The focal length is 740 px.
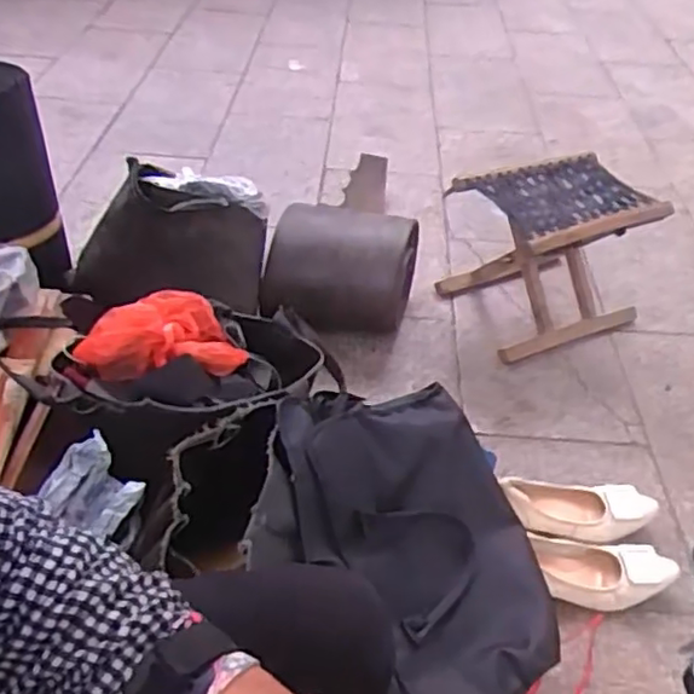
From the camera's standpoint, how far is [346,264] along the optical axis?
1.278 metres

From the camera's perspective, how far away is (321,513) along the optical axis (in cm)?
81.6

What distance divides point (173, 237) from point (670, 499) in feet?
2.763

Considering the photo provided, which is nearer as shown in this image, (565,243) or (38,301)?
(38,301)

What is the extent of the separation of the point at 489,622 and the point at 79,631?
1.828ft

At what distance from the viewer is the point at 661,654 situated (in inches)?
34.61

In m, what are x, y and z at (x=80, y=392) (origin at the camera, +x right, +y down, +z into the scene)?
(-0.314, 0.053, 0.872)

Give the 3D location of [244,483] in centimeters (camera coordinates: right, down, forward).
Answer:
(-15.3, 20.3, 110.6)

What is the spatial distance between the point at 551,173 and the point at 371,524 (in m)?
0.784

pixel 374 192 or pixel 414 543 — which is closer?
pixel 414 543

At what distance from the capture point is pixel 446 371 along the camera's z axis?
1288 mm

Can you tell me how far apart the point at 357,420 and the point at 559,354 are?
53.8 centimetres

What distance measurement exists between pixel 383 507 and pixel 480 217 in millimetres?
999

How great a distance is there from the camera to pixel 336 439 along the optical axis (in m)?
0.841

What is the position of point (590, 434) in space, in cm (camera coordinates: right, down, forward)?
(37.7, 13.6, 114.4)

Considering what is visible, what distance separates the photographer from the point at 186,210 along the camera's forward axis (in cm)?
113.1

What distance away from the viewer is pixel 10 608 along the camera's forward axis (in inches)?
13.92

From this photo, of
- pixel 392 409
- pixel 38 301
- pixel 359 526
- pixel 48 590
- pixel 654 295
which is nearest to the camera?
pixel 48 590

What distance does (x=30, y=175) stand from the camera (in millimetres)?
1185

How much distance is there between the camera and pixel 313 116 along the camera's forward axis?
7.316 feet

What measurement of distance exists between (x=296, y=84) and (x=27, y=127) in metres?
1.461

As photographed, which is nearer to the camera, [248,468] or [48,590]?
[48,590]

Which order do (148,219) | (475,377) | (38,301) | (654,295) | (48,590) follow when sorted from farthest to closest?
(654,295)
(475,377)
(148,219)
(38,301)
(48,590)
